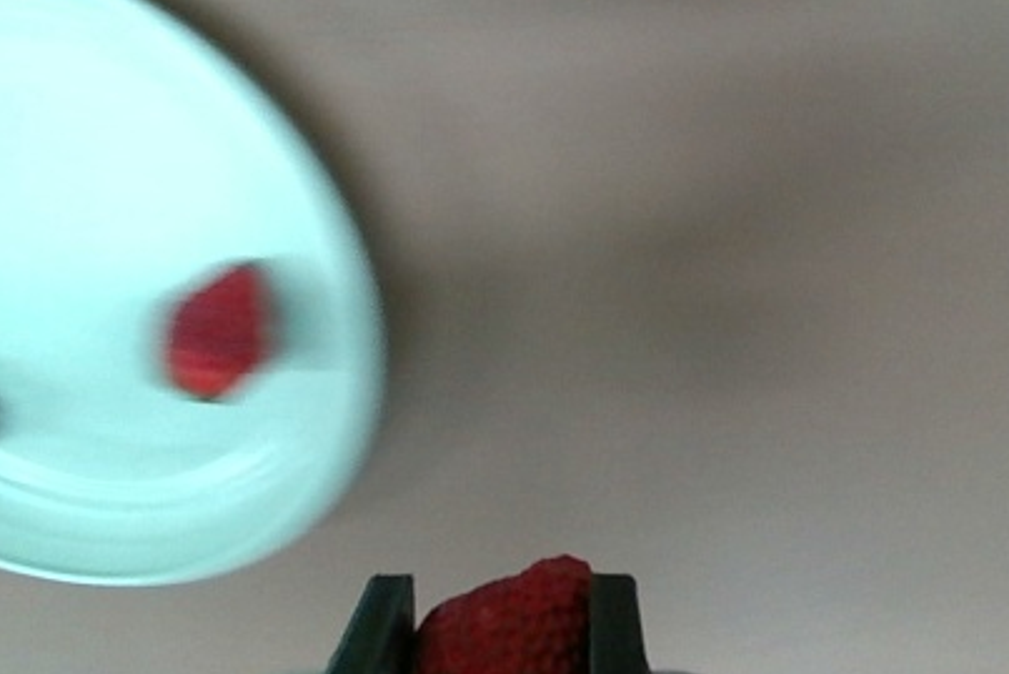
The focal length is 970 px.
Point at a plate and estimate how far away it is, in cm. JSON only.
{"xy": [3, 159], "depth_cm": 26.4}
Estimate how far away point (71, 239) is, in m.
0.274
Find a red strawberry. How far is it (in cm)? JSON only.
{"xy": [219, 334], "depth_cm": 25.9}
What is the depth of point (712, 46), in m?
0.238
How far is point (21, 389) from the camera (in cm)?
29.8
